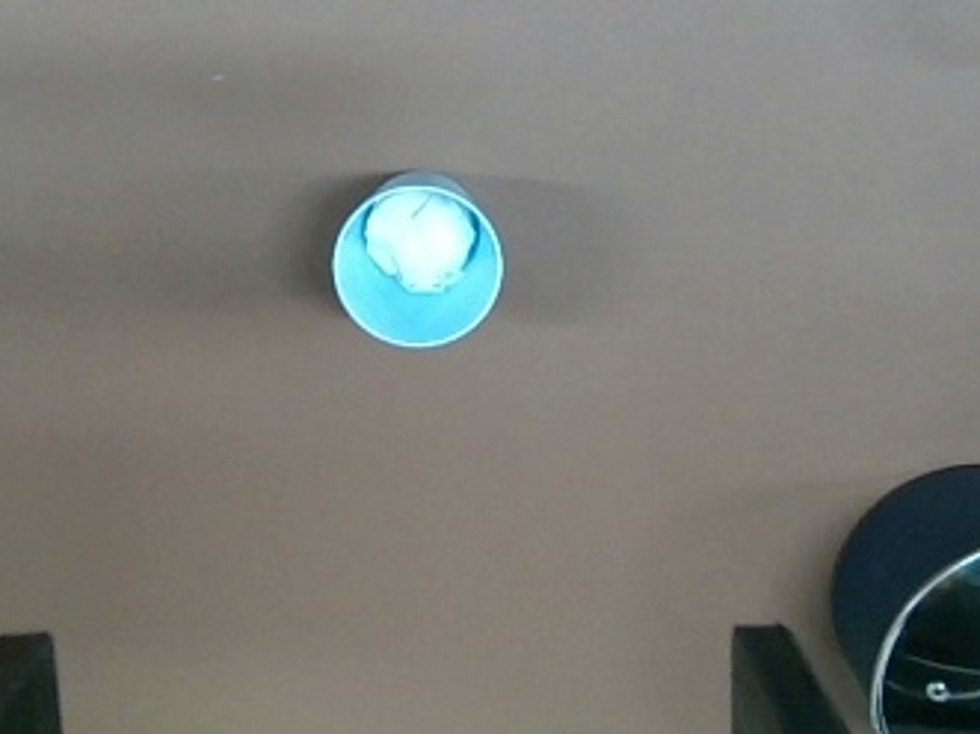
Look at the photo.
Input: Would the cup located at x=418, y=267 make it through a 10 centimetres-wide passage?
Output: Yep.
